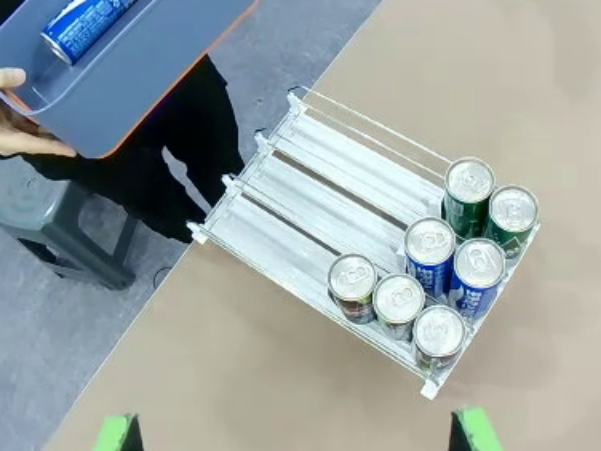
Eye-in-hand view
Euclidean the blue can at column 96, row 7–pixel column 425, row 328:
50 centimetres.
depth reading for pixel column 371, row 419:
64 centimetres.
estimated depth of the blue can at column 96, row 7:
59 centimetres.
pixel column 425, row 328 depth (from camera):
54 centimetres.
